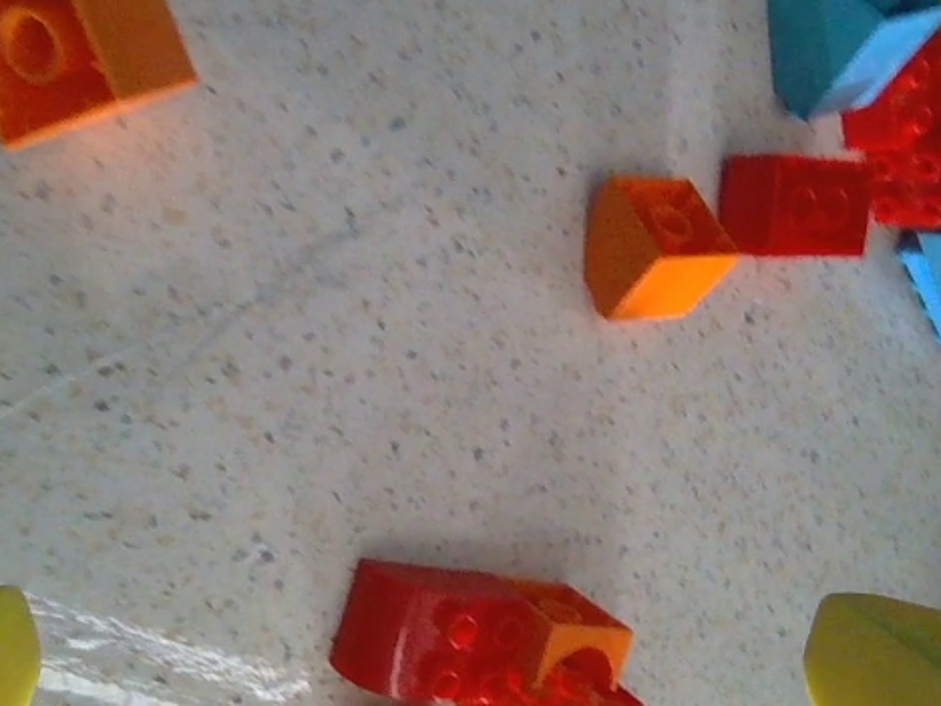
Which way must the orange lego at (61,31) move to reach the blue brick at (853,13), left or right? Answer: right
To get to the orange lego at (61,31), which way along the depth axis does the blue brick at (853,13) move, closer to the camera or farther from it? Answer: closer
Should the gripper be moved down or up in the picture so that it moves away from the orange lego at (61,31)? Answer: down
